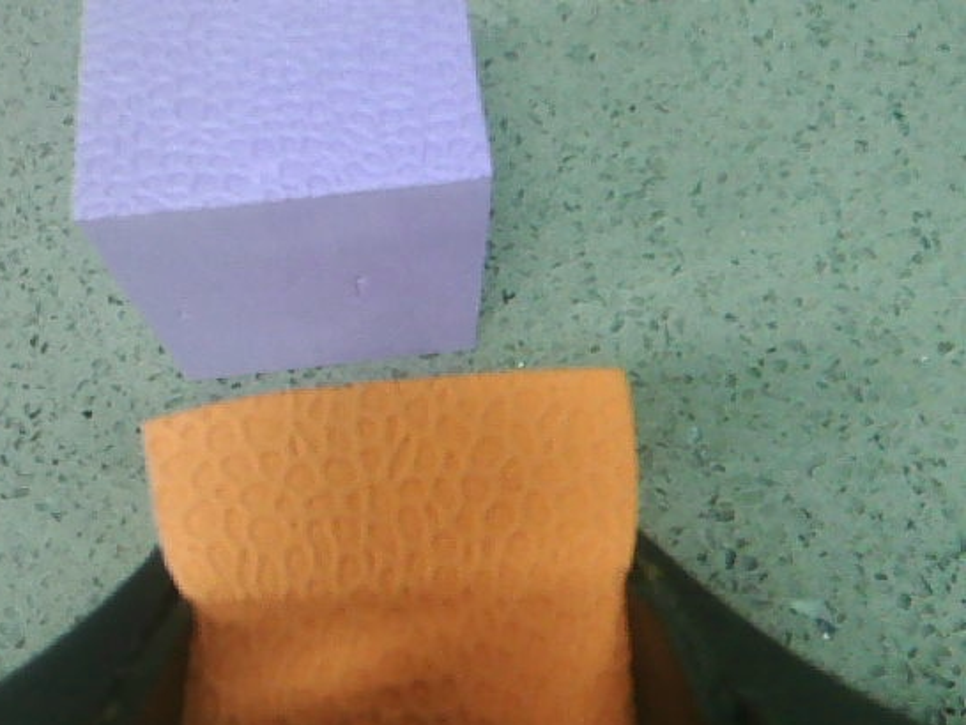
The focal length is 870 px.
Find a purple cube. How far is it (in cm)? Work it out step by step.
Pixel: (283, 186)
Opposite edges: (75, 189), (489, 189)
Apparent size = 489 - 75 = 414 px
Physical size ~ 6.0 cm
Distance = focal length * physical size / apparent size = 870 * 6.0 / 414 = 12.6 cm
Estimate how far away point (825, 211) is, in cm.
18.5
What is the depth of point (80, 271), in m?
0.19
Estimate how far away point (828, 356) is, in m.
0.17
